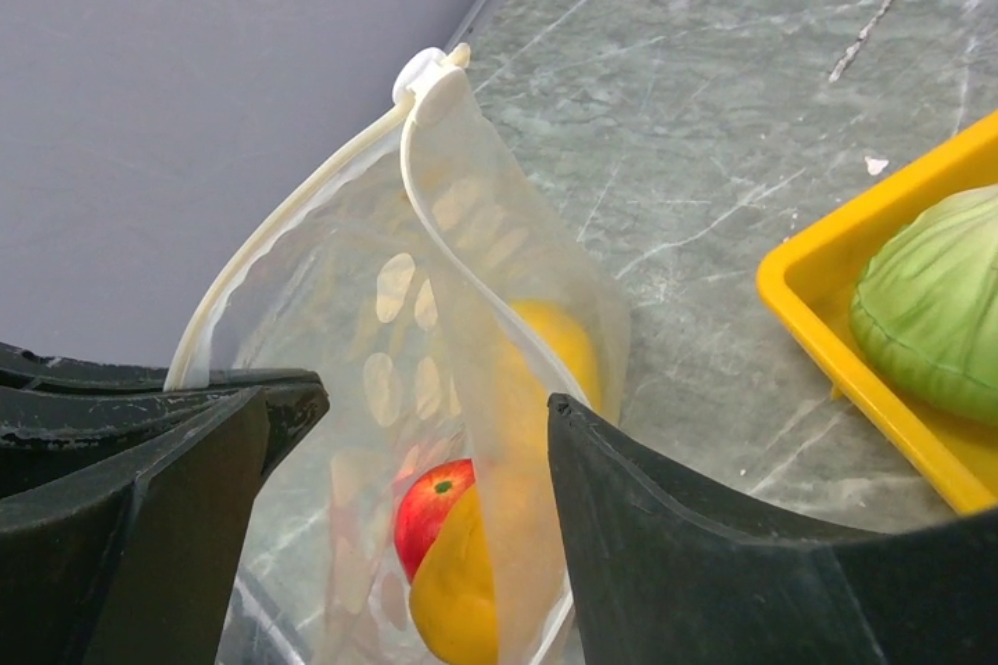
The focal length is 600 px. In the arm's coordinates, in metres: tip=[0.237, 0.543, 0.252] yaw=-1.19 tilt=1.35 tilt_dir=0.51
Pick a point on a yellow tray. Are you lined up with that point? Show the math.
Yellow tray: at (810, 270)
Going straight down, the gripper lands at: (626, 521)
Offset right in the image ≈ 0.113 m
Offset up in the image ≈ 0.102 m
Image right, in the arm's axes = (cos(yaw), sin(yaw)) = (cos(-1.19), sin(-1.19)) = (0.372, -0.928)
Image up, in the arm's axes = (-sin(yaw), cos(yaw)) = (0.928, 0.372)
Move = offset right × image right + offset up × image up = 0.113 × (0.372, -0.928) + 0.102 × (0.928, 0.372) = (0.137, -0.067) m
New position = tip + move = (0.237, 0.543) + (0.137, -0.067) = (0.374, 0.476) m
Length of the move = √(0.137² + (-0.067)²) = 0.153 m
Lined up (within 0.02 m)? 0.153 ≥ 0.02, so no
